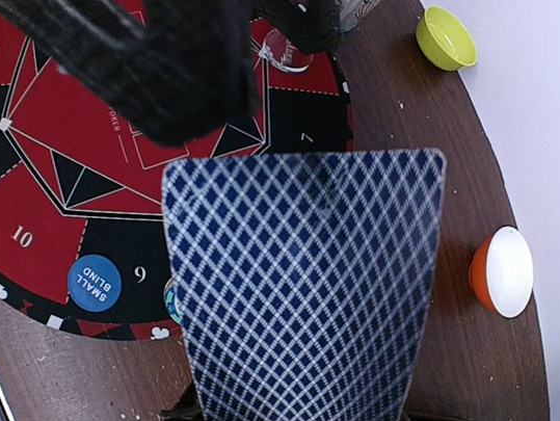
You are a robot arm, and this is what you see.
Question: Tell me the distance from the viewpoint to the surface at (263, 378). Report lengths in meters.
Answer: Estimated at 0.068 m.

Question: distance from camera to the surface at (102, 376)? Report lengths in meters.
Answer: Roughly 0.255 m from the viewpoint.

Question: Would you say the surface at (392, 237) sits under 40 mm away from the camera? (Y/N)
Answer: N

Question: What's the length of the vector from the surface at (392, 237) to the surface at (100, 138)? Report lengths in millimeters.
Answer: Close to 305 mm.

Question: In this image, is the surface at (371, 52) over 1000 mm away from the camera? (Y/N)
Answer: N

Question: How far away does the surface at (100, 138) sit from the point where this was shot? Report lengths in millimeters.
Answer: Estimated at 292 mm.

